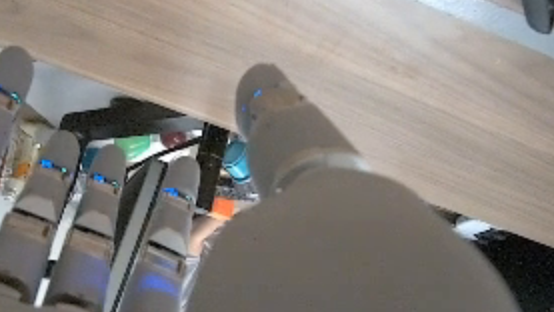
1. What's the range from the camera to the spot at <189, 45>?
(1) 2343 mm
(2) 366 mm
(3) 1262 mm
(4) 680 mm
2
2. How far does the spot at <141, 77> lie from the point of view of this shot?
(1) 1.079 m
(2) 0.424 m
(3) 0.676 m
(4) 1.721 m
2
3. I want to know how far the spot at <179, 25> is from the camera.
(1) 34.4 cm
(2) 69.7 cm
1
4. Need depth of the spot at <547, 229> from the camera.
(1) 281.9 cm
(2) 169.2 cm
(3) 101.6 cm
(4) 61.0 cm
4
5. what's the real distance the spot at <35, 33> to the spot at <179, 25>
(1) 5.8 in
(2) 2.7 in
1
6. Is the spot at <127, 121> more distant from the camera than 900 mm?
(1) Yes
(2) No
2
